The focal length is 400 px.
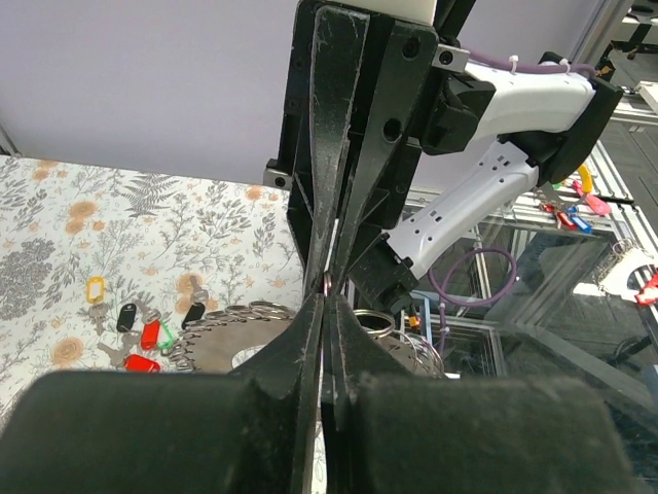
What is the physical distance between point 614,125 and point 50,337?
1374mm

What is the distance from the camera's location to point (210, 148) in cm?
78.7

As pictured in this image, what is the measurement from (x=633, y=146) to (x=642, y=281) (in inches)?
97.51

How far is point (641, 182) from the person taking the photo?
7.666ft

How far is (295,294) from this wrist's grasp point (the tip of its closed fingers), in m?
0.480

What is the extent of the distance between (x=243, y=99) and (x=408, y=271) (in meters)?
0.444

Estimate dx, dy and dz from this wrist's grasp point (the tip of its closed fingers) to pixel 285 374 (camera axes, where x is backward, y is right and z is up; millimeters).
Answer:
(74, -5, -4)

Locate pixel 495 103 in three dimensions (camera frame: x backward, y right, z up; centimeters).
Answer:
(-33.5, 13.8, 12.6)

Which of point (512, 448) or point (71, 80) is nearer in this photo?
point (512, 448)

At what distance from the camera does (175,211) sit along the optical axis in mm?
719

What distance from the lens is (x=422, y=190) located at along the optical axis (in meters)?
0.807

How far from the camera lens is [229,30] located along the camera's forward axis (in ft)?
2.028

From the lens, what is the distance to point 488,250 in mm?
684

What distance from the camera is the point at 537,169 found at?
463mm

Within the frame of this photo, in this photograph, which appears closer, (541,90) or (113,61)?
(541,90)

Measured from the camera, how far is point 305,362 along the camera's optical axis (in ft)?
0.275

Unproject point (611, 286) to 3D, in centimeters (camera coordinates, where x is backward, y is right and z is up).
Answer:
(-69.7, 49.3, -6.0)

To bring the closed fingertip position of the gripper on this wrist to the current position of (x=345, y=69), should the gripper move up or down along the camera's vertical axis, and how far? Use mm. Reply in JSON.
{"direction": "up", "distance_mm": 93}

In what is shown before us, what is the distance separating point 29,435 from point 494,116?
0.381 meters

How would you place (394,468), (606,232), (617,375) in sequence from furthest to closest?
(606,232) → (617,375) → (394,468)

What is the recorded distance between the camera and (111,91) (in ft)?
2.335

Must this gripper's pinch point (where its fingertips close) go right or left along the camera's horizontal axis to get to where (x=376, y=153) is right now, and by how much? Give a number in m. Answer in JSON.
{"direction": "right", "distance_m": 0.022}

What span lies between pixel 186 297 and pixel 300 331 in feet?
1.797

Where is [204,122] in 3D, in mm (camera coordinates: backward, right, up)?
(-746, -239, 242)

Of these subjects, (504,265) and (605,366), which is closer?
(605,366)

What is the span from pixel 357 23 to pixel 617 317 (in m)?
0.709

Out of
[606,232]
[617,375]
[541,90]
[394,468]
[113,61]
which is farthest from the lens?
[606,232]
